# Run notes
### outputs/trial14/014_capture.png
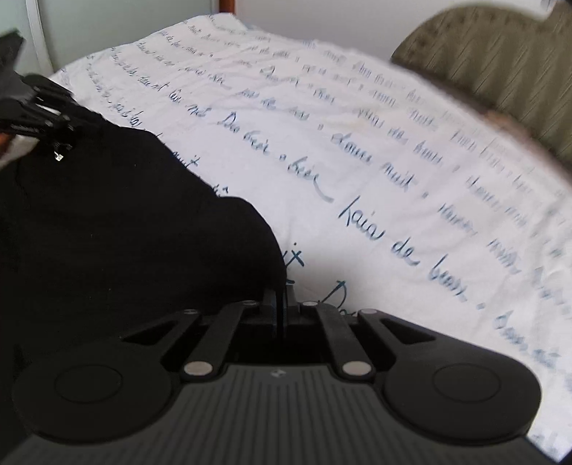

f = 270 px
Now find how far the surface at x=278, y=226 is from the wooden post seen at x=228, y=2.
roughly 122.5 cm
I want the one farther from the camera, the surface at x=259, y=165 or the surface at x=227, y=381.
the surface at x=259, y=165
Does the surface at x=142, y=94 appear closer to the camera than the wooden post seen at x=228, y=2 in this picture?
yes
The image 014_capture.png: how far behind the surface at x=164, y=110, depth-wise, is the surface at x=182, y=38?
roughly 19.7 cm
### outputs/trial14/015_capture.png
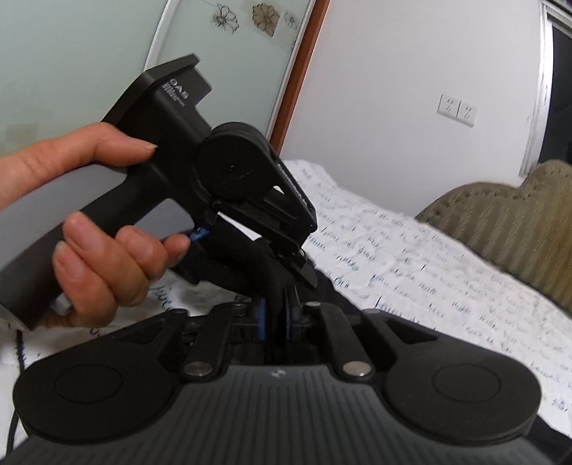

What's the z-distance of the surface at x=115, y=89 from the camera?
roughly 56.2 cm
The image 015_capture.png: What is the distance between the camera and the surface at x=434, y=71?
roughly 89.9 cm
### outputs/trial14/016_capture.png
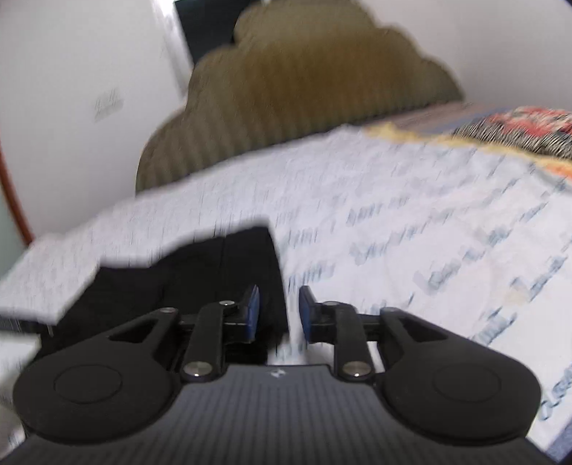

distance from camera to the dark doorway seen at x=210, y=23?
roughly 104.0 cm
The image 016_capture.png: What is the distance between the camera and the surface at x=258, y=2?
roughly 104.5 cm
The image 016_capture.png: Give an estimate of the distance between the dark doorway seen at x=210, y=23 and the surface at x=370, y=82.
roughly 91.1 cm
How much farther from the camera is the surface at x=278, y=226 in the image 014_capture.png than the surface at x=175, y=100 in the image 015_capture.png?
4.0 cm
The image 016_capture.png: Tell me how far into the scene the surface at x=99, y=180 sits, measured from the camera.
roughly 109.5 cm
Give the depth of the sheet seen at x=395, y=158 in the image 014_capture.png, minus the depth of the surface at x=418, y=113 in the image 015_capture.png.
-75.8 cm
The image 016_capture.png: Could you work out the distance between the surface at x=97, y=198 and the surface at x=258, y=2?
roughly 134.0 cm
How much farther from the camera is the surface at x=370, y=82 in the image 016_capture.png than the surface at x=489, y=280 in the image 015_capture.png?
74.0 cm
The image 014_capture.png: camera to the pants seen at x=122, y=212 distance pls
roughly 16.6 cm
